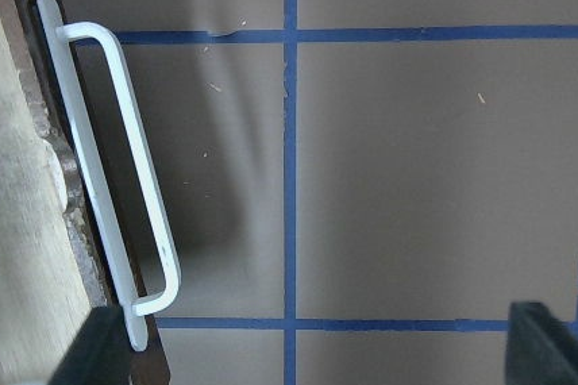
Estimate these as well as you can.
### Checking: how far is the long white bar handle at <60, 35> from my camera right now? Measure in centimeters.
About 33.5 cm.

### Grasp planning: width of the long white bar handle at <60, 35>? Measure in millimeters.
About 37 mm.

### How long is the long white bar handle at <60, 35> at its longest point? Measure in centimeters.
About 16.3 cm.

